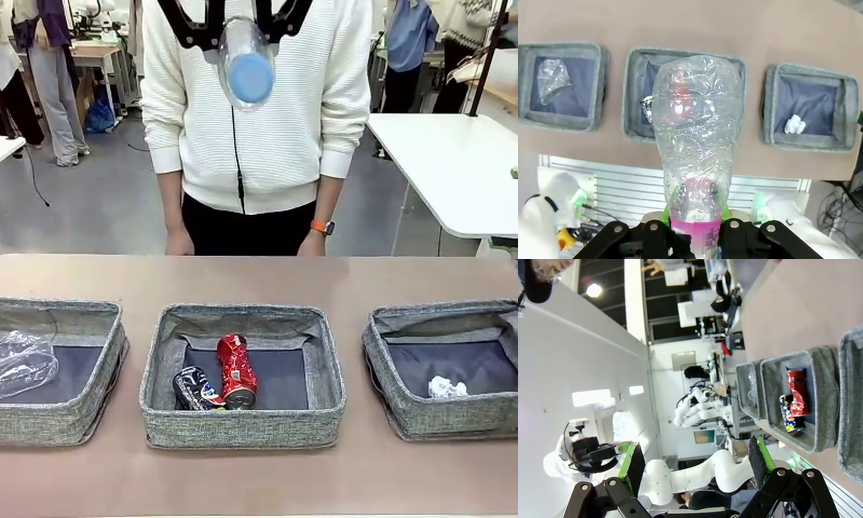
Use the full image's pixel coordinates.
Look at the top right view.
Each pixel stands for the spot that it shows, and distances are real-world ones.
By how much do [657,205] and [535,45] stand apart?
0.658m

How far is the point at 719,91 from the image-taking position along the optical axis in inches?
4.03

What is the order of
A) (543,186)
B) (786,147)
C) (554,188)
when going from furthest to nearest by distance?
1. (543,186)
2. (554,188)
3. (786,147)

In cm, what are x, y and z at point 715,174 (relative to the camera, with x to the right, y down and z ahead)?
(1.1, 2.1, 10.4)

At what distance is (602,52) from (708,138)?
0.496m

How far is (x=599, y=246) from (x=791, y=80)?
641 millimetres

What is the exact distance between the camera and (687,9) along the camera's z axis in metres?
0.569

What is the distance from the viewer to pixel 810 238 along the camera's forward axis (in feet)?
1.774

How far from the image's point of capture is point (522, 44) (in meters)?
0.479

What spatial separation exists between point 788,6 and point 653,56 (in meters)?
0.427

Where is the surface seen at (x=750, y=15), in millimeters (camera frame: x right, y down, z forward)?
(167, -318, 580)

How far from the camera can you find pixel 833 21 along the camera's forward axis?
592 millimetres

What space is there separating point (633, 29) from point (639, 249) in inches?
23.15

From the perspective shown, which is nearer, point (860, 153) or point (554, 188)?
point (554, 188)

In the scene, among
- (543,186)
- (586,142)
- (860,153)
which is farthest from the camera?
(860,153)

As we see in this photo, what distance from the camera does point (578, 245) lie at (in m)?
0.815

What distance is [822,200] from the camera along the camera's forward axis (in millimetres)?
1704

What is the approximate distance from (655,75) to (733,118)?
1.664 feet

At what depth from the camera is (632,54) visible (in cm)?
50.4

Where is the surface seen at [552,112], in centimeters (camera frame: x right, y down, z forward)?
(-39.9, -5.3, 58.7)

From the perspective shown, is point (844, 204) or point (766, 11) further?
point (844, 204)

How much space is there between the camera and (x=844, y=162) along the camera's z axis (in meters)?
0.667

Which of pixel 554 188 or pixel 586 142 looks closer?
pixel 586 142
